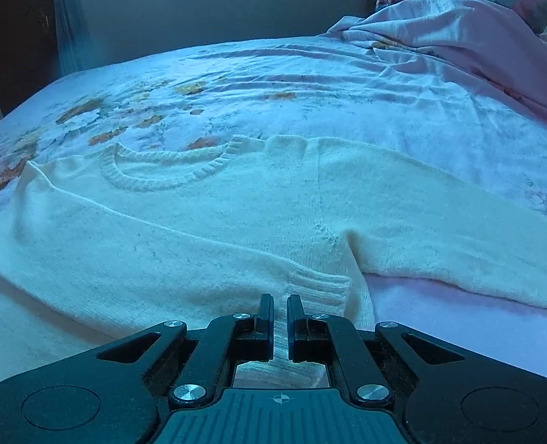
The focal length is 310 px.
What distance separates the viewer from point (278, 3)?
1.440 m

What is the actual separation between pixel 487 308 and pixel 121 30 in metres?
2.099

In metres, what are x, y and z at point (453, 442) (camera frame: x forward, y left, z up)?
(0.037, -0.031, -0.037)

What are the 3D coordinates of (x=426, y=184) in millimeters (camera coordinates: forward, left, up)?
(259, -139, 34)

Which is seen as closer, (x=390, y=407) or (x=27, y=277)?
(x=390, y=407)

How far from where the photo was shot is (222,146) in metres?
0.333

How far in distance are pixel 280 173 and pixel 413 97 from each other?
0.298 meters

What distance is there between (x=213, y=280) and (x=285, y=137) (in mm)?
193

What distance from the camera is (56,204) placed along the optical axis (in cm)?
26.8

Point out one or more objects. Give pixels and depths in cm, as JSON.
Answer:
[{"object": "bunched pink blanket", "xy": [469, 35], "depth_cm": 46.3}, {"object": "ribbed cuff", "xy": [319, 287], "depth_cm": 18.0}, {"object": "cream knit sweater", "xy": [207, 214], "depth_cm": 24.8}]

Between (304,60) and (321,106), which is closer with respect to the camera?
(321,106)

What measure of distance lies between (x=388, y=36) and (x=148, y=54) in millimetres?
1511

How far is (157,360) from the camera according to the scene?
67 millimetres

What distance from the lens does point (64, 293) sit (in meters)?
0.186

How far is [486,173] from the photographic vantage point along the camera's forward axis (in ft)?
0.898

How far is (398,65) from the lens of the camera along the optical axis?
569 mm

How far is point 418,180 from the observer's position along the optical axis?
0.864 feet

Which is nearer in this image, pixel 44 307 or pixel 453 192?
pixel 44 307
